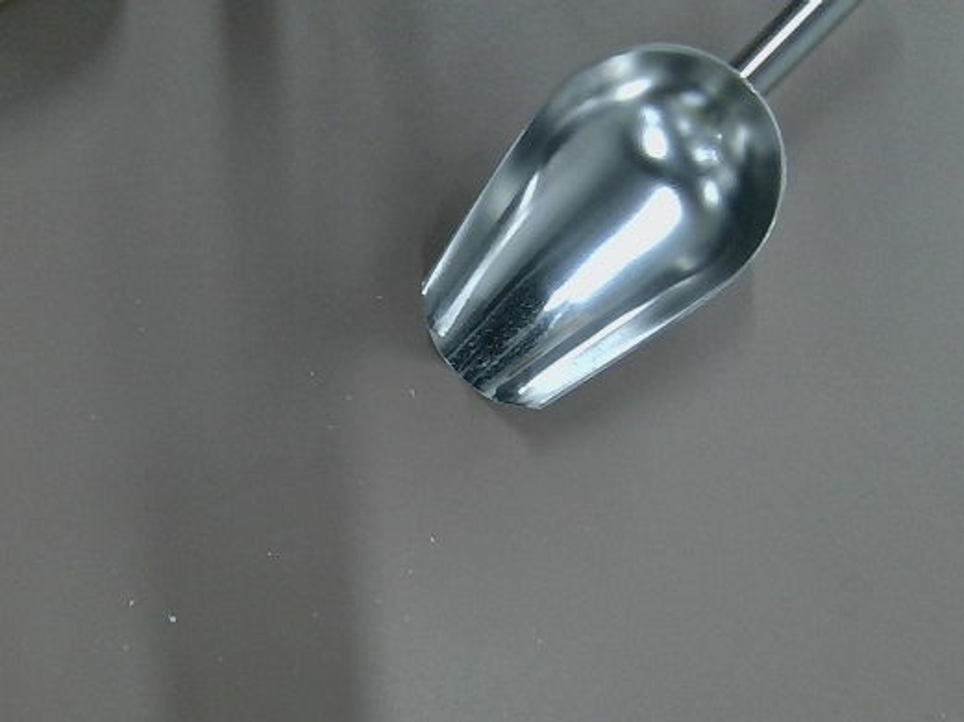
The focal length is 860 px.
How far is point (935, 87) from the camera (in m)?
0.342
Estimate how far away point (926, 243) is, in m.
0.342
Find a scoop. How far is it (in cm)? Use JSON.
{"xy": [607, 223], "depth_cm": 33.0}
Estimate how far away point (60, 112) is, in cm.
37.5
